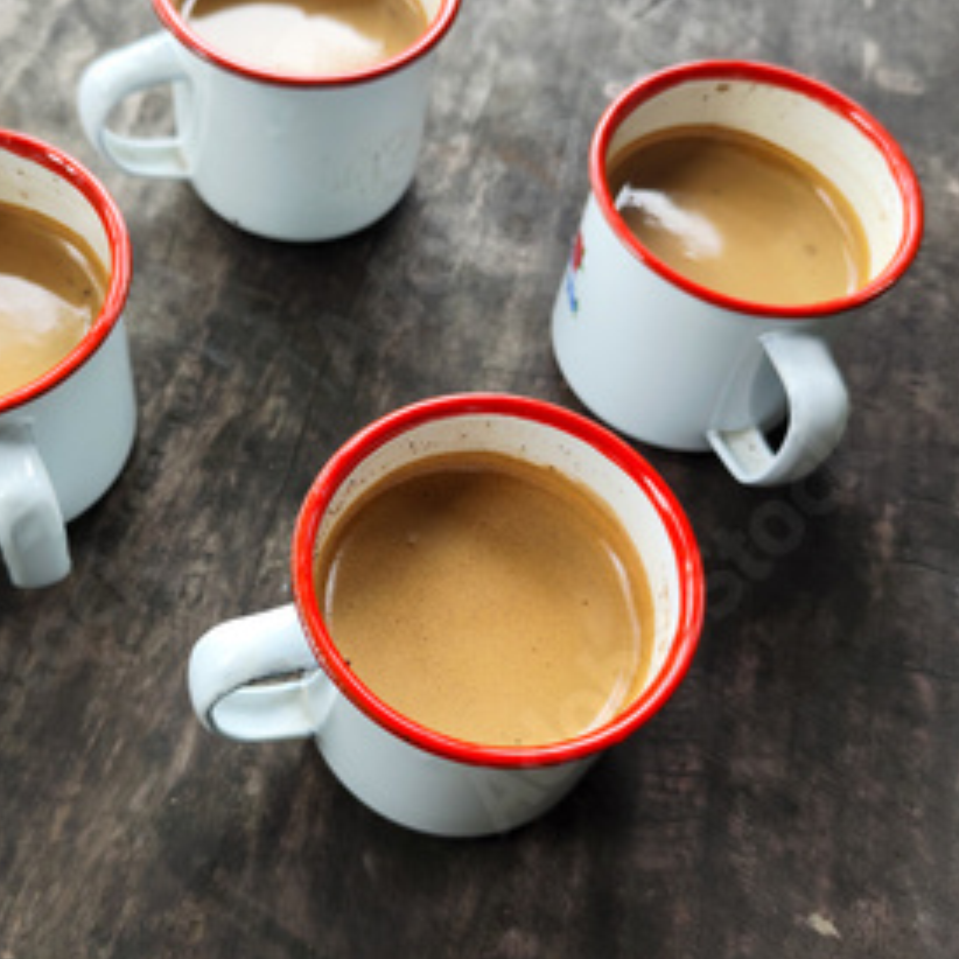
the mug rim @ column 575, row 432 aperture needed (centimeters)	8
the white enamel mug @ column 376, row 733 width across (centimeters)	8
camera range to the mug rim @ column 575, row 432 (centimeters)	41
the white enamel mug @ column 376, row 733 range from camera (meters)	0.39
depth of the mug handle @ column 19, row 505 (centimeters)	40
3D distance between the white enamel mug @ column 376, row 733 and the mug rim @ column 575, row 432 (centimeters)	7
